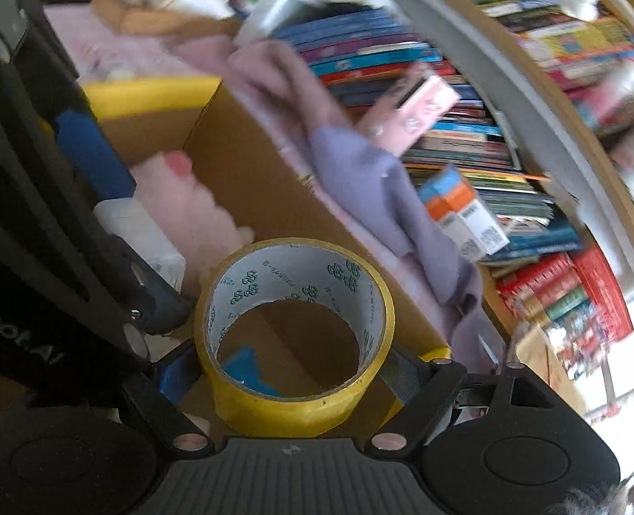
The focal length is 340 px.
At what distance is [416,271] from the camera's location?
457mm

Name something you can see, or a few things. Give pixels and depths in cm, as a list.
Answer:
- yellow tape roll (296, 329): 23.9 cm

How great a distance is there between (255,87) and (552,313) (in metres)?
0.665

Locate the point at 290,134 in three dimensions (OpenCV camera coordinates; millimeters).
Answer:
(-35, -171, 449)

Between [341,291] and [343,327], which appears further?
[343,327]

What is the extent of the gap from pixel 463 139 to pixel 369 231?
0.226 meters

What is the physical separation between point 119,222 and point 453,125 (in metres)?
0.502

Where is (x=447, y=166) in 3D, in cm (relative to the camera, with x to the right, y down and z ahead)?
(19.6, -13.4, 46.6)

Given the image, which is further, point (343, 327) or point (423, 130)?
point (423, 130)

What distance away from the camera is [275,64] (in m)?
0.437

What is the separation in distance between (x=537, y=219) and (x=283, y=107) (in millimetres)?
435

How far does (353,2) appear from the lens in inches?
17.29

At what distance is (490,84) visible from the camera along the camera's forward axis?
0.521 meters

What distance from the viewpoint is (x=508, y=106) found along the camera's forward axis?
0.520 m

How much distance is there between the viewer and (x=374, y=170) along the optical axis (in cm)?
41.1

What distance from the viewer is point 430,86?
39.9 centimetres

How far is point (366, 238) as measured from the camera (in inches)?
16.76
